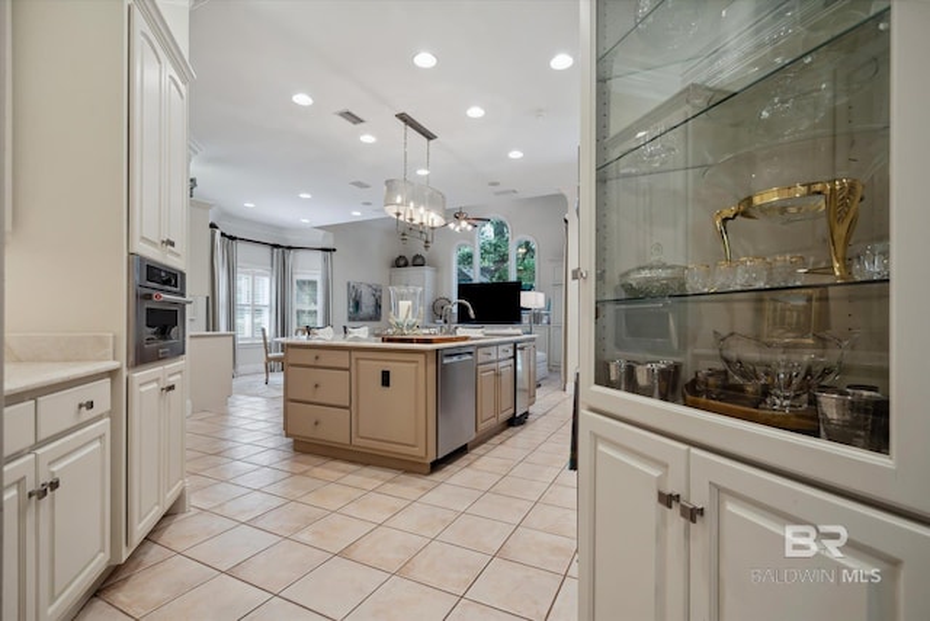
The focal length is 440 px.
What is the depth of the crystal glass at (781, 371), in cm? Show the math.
Edges: (715, 340), (848, 343)
True size ≈ 30.5 cm
Size in pixels = √((848 - 715)² + (343 - 340)²) = 133 px
Depth = focal length · true size / size in pixels = 440 · 30.5 / 133 = 100.9 cm
